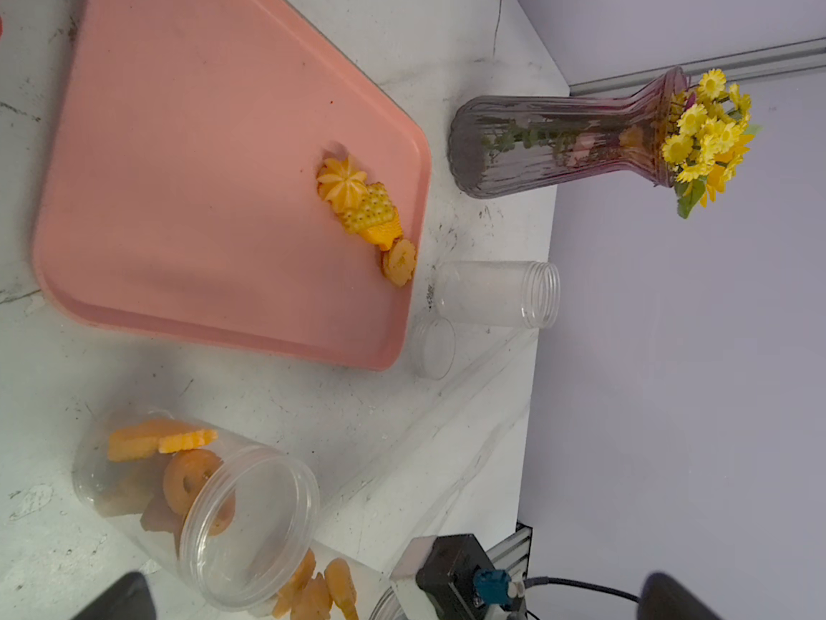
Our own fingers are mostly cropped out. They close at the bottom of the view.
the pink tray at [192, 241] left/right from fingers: Left by 13.0 cm
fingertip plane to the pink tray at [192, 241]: 22.7 cm
